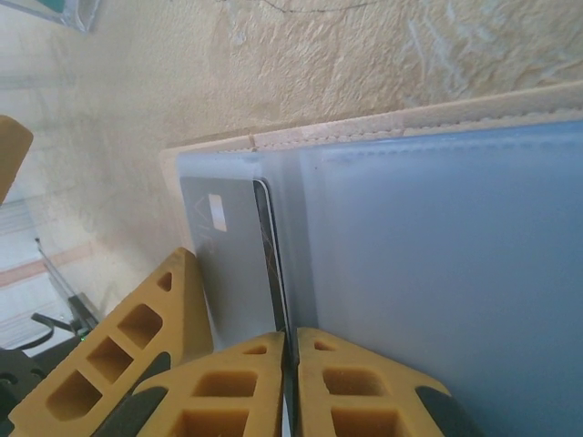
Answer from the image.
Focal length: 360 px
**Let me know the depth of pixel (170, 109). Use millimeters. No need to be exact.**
126 mm.

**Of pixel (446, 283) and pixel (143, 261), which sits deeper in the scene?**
Pixel (143, 261).

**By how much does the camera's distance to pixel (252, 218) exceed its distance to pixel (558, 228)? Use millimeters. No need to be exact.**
50 mm.

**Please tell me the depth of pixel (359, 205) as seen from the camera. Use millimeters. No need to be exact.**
73 mm.

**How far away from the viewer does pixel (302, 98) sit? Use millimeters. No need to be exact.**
80 mm.

